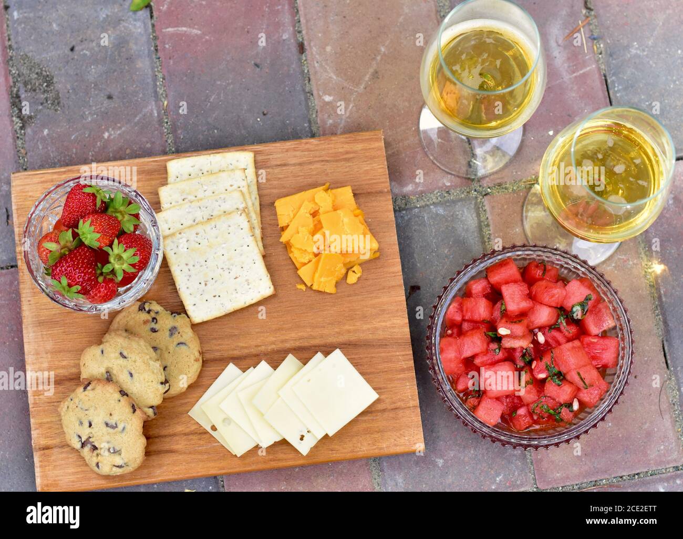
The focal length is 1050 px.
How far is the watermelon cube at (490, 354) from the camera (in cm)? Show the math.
Endpoints: (473, 361), (505, 350)
Actual size ≈ 2.3 cm
Size in the image = √((505 − 473)² + (361 − 350)²) = 34 px
Depth = focal length × actual size / size in the image = 1050 × 2.3 / 34 = 71.0 cm
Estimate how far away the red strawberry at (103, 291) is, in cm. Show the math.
Endpoints: (85, 294), (116, 294)
Actual size ≈ 2.0 cm
Size in the image = 116 − 85 = 31 px
Depth = focal length × actual size / size in the image = 1050 × 2.0 / 31 = 67.7 cm
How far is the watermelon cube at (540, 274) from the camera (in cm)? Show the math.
Endpoints: (522, 273), (558, 273)
Actual size ≈ 2.5 cm
Size in the image = 558 − 522 = 36 px
Depth = focal length × actual size / size in the image = 1050 × 2.5 / 36 = 72.9 cm
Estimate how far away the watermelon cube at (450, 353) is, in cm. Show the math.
Endpoints: (447, 336), (455, 375)
Actual size ≈ 2.7 cm
Size in the image = √((455 − 447)² + (375 − 336)²) = 40 px
Depth = focal length × actual size / size in the image = 1050 × 2.7 / 40 = 70.9 cm
